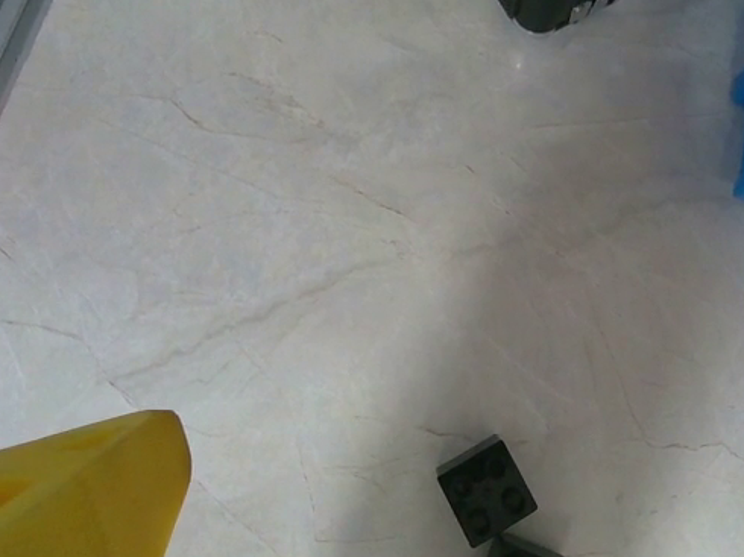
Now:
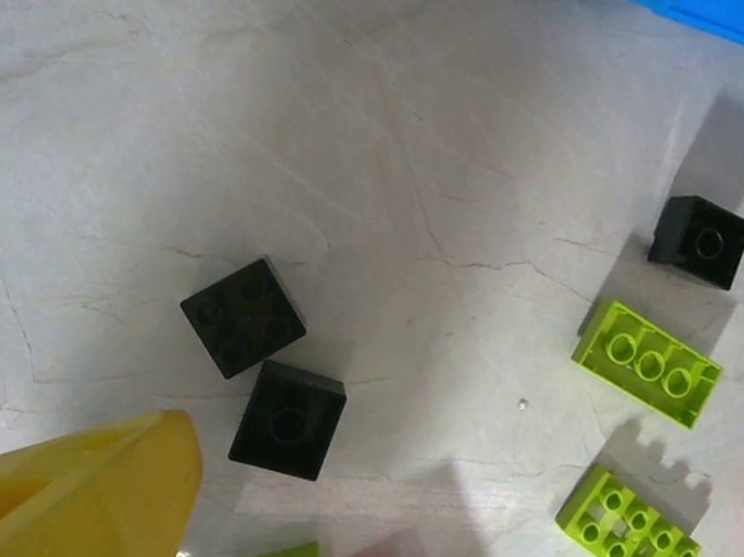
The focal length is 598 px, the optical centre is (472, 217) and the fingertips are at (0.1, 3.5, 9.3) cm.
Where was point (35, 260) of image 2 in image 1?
[323, 435]
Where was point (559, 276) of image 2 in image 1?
out of view
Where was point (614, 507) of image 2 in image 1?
out of view
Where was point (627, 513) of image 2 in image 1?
out of view
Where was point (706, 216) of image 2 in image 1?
out of view
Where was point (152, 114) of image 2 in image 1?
[411, 316]
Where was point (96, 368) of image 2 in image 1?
[361, 530]
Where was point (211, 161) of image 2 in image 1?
[454, 354]
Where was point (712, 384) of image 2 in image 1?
out of view
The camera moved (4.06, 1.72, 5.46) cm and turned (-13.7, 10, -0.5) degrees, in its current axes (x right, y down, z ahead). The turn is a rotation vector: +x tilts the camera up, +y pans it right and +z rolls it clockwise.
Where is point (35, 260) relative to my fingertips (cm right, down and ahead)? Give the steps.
In image 1: (323, 435)
Lens distortion: small
With the camera's turn undone = (323, 435) rotated by (13.7, -10, 0.5) degrees = (216, 289)
Disparity in x = 216 - 35 = 181 px
Pixels from centre = 216 - 472 = -256 px
Depth = (focal length * move right - pixels from centre * move ahead) / disparity = (598 * 4.06 - (-256) * 5.46) / 181 = (2427.88 - (-1397.76)) / 181 = 3825.64 / 181 = 21.1 cm
Right of the camera ≈ -15.6 cm
Down from the camera ≈ 1.5 cm
From the fingertips = (right, down, depth) - fingertips = (-15.6, 1.5, 21.1) - (0.1, 3.5, 9.3) = (-15.7, -2.0, 11.8) cm
Would closing now pinch that exact spot? no
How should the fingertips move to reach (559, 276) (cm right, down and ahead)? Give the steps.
In image 1: out of view, so can't triangulate
Estimated depth ≈ 25.8 cm
Right of the camera = (x - centre x) * depth / focal length = (559 - 472) * 25.8 / 598 = 3.8 cm
Down from the camera = (y - centre y) * depth / focal length = (276 - 217) * 25.8 / 598 = 2.5 cm
From the fingertips = (right, down, depth) - fingertips = (3.8, 2.5, 25.8) - (0.1, 3.5, 9.3) = (3.7, -1.0, 16.5) cm
Would closing now pinch that exact spot? no
